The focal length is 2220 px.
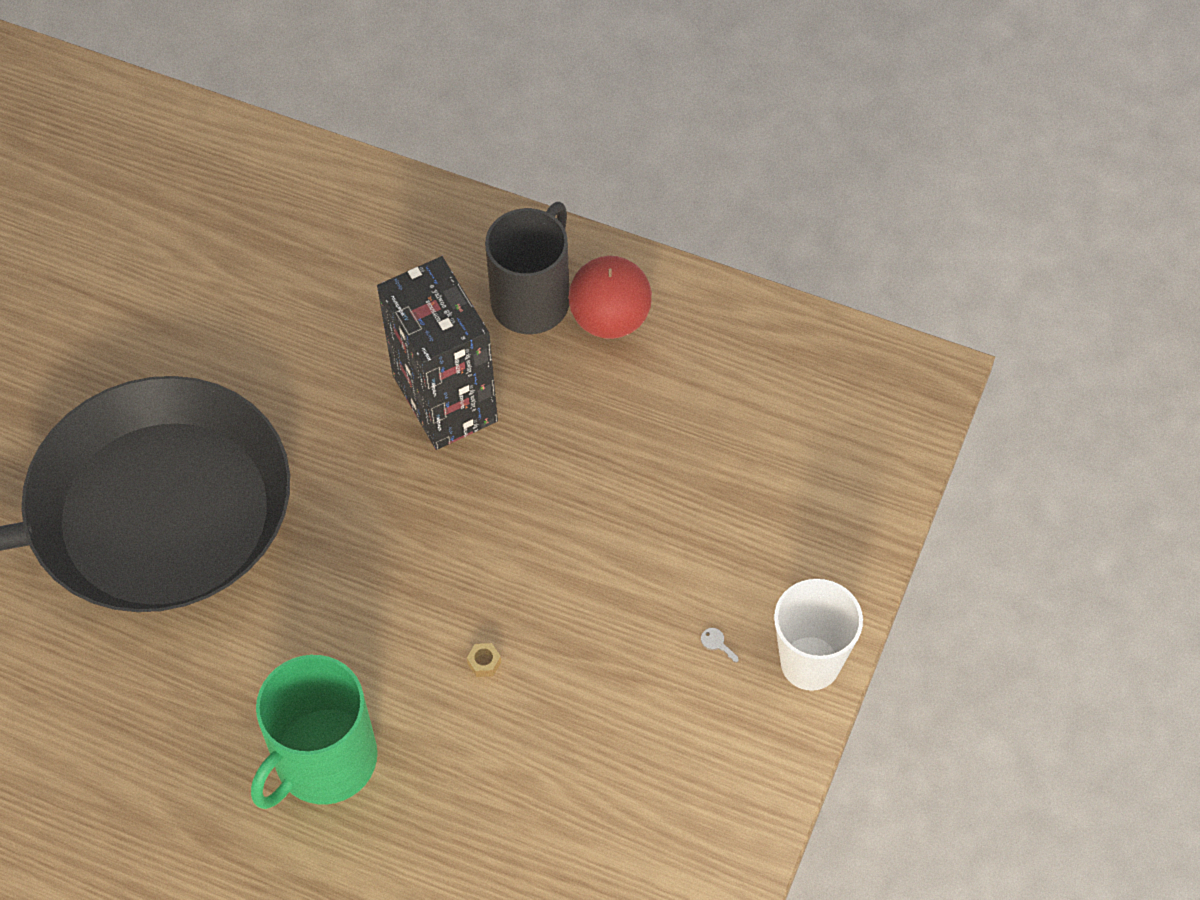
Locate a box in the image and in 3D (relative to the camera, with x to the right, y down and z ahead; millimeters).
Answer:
(439, 352), at (-139, -84, 1919)

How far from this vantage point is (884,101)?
10.644 ft

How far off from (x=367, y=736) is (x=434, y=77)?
5.371ft

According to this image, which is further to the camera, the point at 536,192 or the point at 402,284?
the point at 536,192

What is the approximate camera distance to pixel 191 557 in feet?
6.542

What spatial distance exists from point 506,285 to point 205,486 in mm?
332

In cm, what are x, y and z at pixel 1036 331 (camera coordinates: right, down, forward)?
(60.0, -16.3, 304.8)

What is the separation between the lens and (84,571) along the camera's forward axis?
1.988m

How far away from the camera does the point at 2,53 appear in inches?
89.94

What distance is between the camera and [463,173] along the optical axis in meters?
3.187

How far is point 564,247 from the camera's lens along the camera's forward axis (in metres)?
2.040

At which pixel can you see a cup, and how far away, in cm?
(816, 631), 194.1 cm

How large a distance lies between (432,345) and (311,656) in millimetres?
293

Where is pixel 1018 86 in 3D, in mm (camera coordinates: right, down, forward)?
(615, -534, 3256)

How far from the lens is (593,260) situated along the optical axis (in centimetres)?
207.8

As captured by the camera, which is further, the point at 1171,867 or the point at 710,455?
the point at 1171,867

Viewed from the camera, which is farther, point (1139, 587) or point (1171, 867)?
point (1139, 587)

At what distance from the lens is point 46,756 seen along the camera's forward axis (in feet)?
6.254

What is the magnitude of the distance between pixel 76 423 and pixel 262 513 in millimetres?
191
